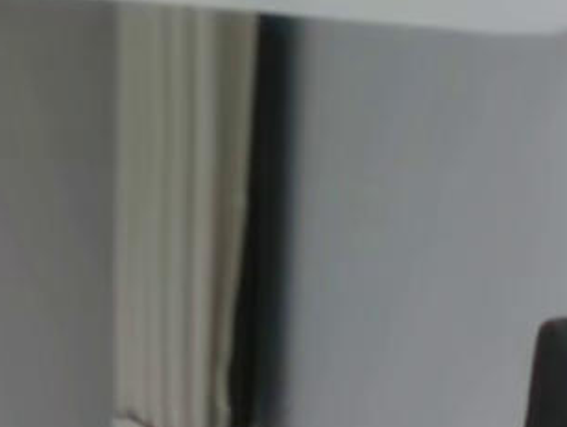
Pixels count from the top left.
Give the 3D distance separating pixel (290,292) and pixel (303,342). In mm, please. A rough figure will do.
57 mm
From the camera, how far is pixel (32,34), in mm? A rough figure will do.
1385 mm
Okay, pixel (460,137) versus pixel (163,154): which one's closer to the camera?
Pixel (460,137)
I want to know how far pixel (422,370) is from pixel (32,34). In mm, please. A rough figure will do.
756 mm
What's the depth of pixel (290,292) in this frame, in mm? A rough figure will do.
1124 mm
Quick one: depth of pixel (154,265), in mm? A rough figure will do.
1150 mm
How far off is pixel (303,342) from whoever took this picture, in mm? A rough figure will do.
1089 mm
